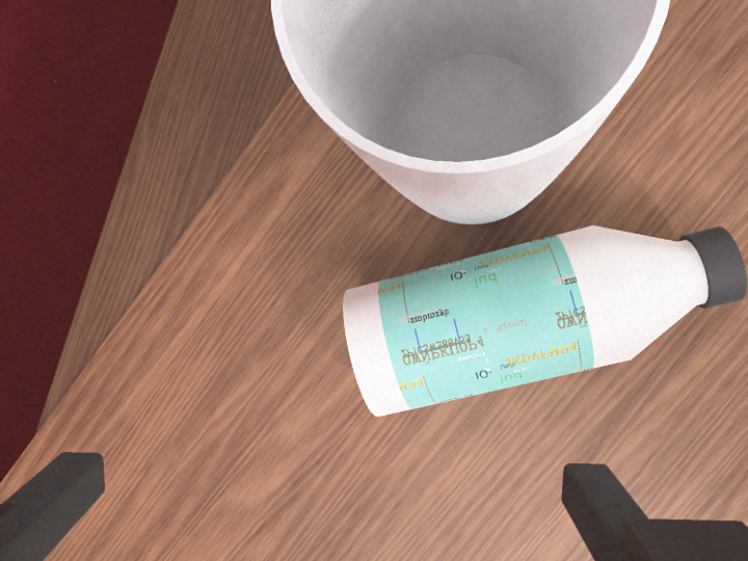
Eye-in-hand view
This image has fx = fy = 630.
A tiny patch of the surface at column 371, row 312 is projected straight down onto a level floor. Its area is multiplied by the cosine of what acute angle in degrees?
35
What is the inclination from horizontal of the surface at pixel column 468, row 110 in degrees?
0
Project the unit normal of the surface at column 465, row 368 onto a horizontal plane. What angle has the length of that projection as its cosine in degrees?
60
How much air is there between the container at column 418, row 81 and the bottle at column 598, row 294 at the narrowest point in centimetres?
1.3
